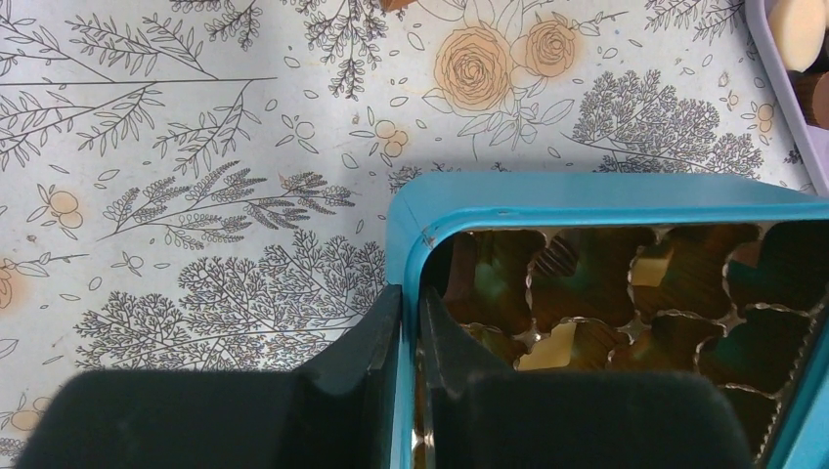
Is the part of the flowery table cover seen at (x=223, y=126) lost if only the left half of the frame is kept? No
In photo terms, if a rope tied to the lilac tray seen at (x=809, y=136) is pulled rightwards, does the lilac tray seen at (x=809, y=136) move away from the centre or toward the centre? Away from the centre
